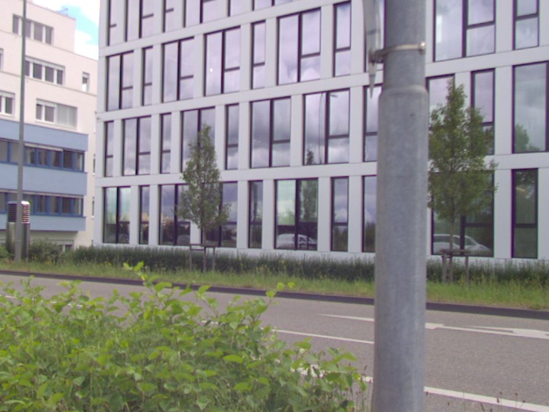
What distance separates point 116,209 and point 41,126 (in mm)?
19467

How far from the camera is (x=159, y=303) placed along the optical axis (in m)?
11.9

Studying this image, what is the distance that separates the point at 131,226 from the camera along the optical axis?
31.7 metres

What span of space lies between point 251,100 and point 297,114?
2.48 meters

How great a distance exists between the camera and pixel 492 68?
2315 cm

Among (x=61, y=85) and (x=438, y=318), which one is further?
(x=61, y=85)

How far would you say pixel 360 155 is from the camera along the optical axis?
83.7ft

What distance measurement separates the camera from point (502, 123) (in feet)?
75.0

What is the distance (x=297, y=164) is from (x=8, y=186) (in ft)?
88.2

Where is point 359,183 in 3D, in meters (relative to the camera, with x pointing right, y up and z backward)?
(3.29, 0.86, -25.42)

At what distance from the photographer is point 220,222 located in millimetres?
23366

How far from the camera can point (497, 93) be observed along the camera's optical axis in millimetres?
22997

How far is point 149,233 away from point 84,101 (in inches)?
996

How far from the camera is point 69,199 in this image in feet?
162

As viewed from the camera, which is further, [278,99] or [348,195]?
[278,99]

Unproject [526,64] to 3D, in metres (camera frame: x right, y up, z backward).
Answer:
(8.46, 4.67, -22.68)

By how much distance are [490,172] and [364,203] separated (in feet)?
22.9

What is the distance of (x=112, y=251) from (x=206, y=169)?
10153 millimetres

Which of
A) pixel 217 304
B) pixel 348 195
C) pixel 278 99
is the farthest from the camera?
pixel 278 99

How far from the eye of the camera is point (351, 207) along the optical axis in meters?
25.5

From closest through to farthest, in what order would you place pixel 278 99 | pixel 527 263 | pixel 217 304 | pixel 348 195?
pixel 217 304
pixel 527 263
pixel 348 195
pixel 278 99

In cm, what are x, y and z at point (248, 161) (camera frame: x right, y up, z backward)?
(-122, 193, -2834)
